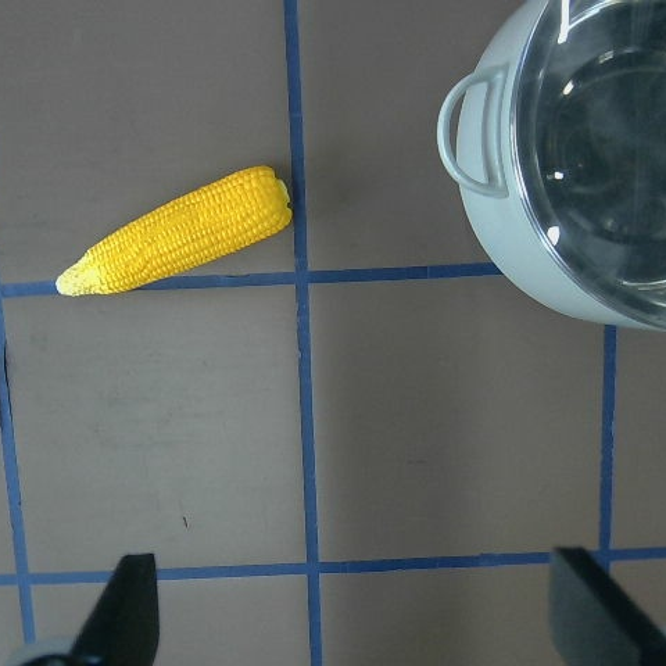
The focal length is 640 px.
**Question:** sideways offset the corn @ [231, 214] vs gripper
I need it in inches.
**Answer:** left by 2.3 in

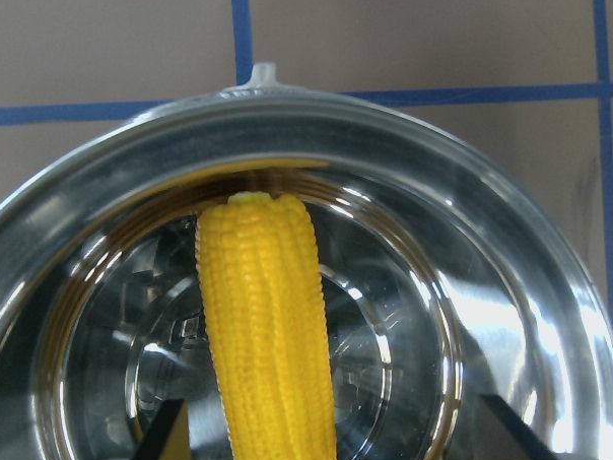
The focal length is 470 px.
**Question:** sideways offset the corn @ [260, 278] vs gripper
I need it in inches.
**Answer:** left by 1.0 in

